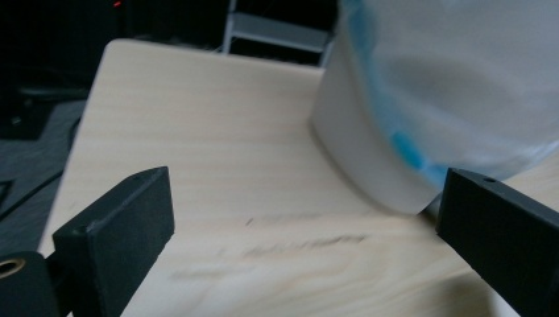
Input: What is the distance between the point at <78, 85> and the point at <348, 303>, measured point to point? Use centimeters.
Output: 150.1 cm
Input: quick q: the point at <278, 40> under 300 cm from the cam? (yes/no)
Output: Yes
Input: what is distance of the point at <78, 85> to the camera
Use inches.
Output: 49.9 in
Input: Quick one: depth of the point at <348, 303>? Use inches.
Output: 6.9 in
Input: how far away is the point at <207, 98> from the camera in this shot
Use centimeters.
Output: 32.1 cm
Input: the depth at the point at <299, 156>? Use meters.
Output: 0.281 m
